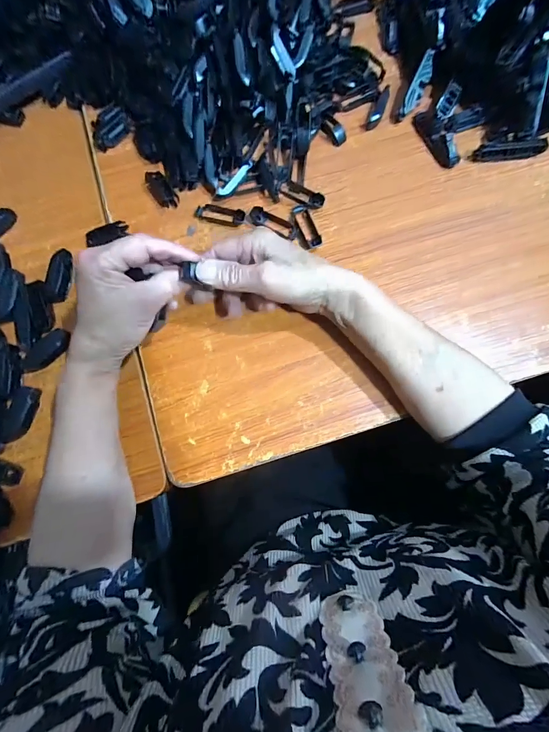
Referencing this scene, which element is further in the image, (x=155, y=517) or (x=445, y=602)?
(x=155, y=517)

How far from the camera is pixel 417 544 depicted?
0.27 meters

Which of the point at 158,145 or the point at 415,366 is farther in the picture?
the point at 158,145

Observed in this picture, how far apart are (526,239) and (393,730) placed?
17.21 inches

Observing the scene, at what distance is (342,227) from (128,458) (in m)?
0.33

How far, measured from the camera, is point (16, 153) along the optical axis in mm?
416

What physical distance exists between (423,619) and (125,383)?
1.026 ft

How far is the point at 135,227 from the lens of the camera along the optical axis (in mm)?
378

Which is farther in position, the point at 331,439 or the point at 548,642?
the point at 331,439

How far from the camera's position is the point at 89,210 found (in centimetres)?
38.9

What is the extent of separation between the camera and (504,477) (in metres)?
0.26

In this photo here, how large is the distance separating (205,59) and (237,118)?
65 mm

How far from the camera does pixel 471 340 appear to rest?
1.116 feet

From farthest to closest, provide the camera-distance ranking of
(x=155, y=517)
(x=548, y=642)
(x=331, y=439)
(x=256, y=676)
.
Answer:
1. (x=155, y=517)
2. (x=331, y=439)
3. (x=256, y=676)
4. (x=548, y=642)

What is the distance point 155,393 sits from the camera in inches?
13.42

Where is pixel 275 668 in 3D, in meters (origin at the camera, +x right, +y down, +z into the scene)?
(0.000, 0.183, 0.203)

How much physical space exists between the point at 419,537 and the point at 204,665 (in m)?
0.19

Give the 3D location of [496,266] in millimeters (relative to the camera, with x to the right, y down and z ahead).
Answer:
(242, -109, 365)

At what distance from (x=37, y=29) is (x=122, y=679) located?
64.4 cm

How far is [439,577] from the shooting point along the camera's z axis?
222mm

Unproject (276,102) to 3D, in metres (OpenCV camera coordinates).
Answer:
(0.002, -0.298, 0.378)

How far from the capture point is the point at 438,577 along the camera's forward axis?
223 millimetres

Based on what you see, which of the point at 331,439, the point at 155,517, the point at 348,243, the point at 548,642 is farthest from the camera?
the point at 155,517
